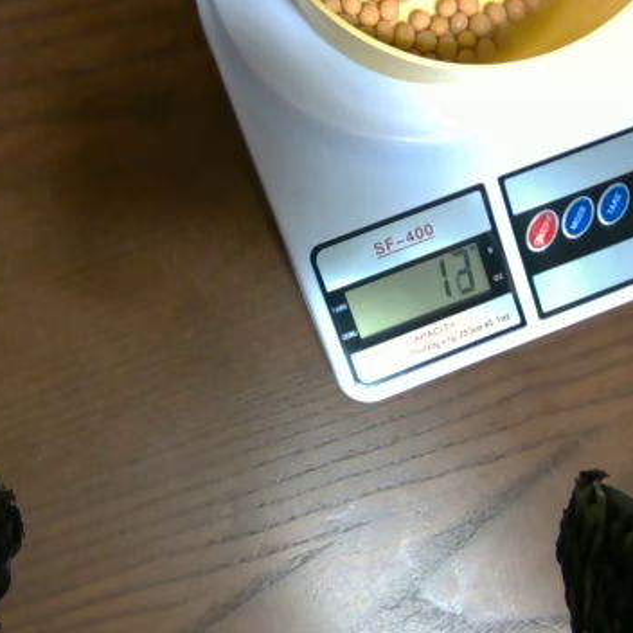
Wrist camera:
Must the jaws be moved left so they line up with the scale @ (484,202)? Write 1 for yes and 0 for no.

0

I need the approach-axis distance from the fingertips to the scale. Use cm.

13.5 cm

